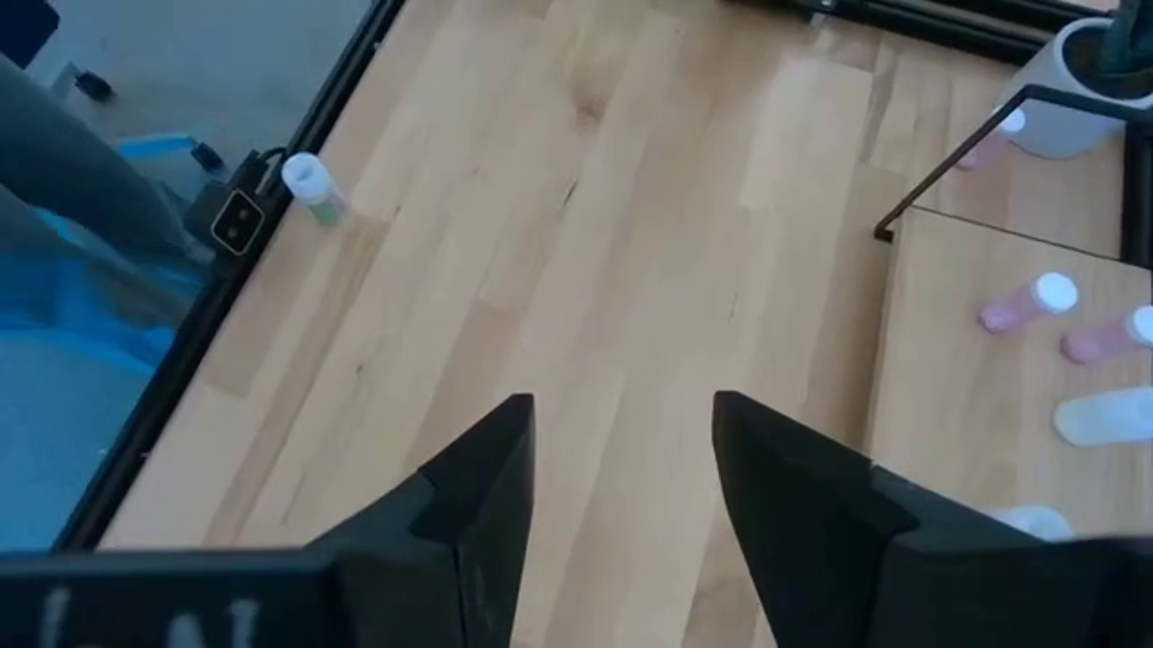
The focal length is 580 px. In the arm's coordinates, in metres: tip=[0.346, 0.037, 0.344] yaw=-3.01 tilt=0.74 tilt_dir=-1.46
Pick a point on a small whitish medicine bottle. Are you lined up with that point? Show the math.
Small whitish medicine bottle: at (307, 177)
Spot straight below the gripper: (577, 514)
Offset right in the image ~ -0.219 m
Offset up in the image ~ 0.254 m
Image right, in the arm's axes = (cos(yaw), sin(yaw)) = (cos(-3.01), sin(-3.01)) = (-0.991, -0.131)
Image up, in the arm's axes = (-sin(yaw), cos(yaw)) = (0.131, -0.991)
Move = offset right * image right + offset up * image up = -0.219 * (-0.991, -0.131) + 0.254 * (0.131, -0.991) = (0.250, -0.223) m
Goal = tip + move = (0.346, 0.037) + (0.250, -0.223) = (0.596, -0.186) m
Length of the move = sqrt(0.250**2 + (-0.223)**2) = 0.335 m
Lined up (within 0.02 m)? 0.335 >= 0.02, so no
